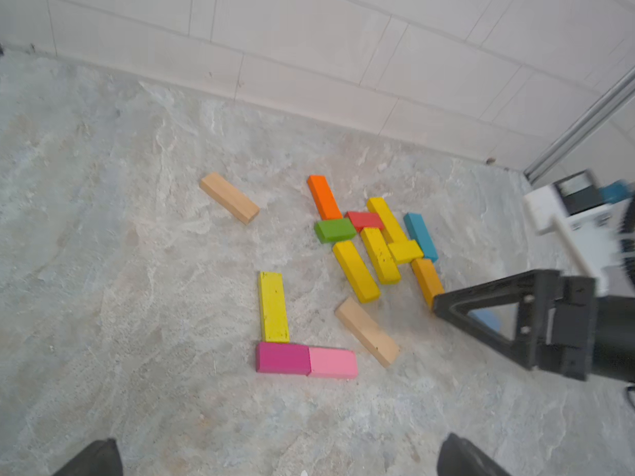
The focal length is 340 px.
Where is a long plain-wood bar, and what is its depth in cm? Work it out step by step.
Location: (367, 331)
Edges: (341, 304), (394, 359)
Apparent size = √((394 − 341)² + (359 − 304)²) = 76 px
True size ≈ 8.9 cm
Depth = focal length × true size ÷ apparent size = 340 × 8.9 ÷ 76 = 39.8 cm
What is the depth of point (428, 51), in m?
0.62
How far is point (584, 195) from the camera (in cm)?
26.6
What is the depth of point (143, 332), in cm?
35.1
